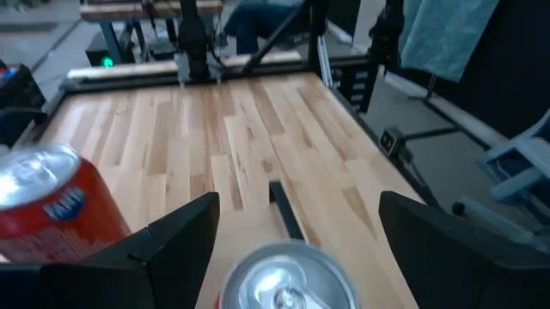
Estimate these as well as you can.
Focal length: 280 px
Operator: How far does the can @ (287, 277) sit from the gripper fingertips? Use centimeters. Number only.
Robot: 3.3
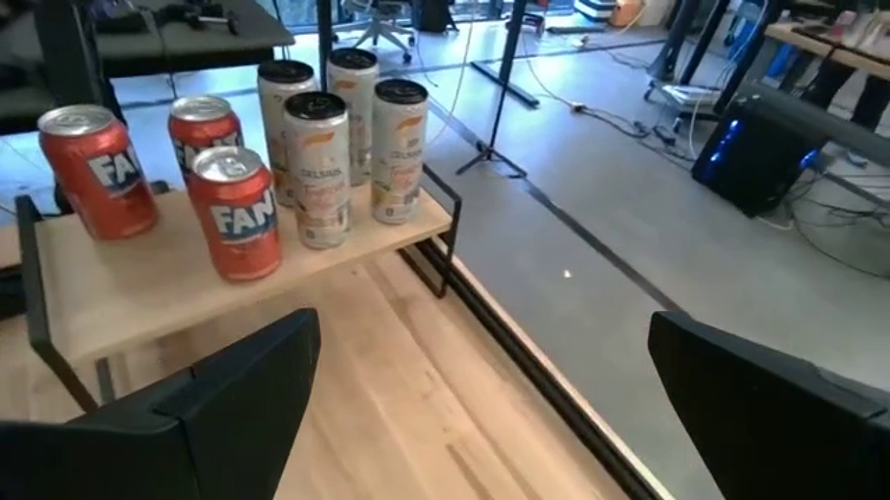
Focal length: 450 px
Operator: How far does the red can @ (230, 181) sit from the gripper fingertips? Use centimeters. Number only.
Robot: 33.0
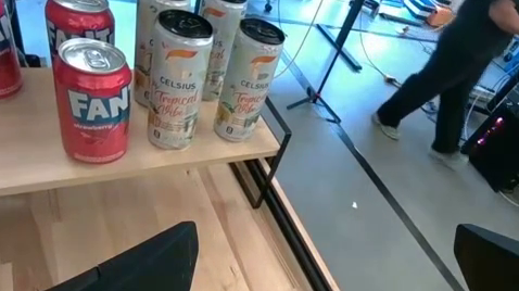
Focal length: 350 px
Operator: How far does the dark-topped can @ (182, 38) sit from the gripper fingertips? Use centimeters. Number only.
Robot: 30.0
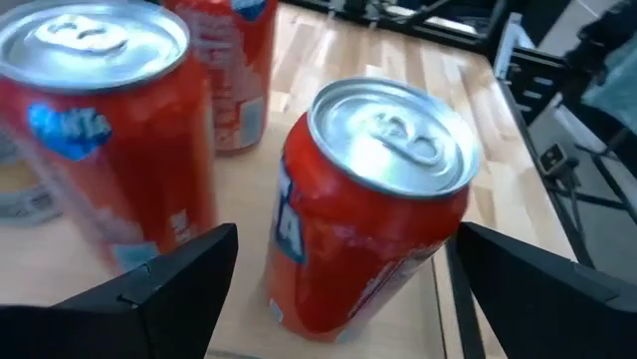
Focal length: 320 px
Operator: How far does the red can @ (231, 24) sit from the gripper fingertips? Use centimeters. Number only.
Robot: 13.0
